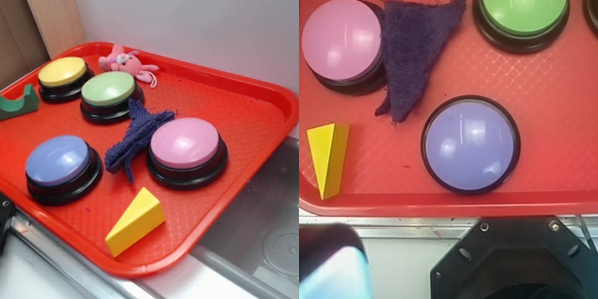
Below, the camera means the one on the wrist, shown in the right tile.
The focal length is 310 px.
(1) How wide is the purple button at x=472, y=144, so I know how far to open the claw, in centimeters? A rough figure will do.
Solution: 8 centimeters
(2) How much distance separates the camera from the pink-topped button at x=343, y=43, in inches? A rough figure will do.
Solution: 10 inches
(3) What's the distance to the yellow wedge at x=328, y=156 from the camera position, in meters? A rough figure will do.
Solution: 0.26 meters
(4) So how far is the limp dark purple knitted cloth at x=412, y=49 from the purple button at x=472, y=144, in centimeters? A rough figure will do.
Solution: 9 centimeters
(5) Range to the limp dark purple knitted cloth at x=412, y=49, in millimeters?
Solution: 254 millimeters
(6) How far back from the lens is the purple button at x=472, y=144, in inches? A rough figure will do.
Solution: 10 inches
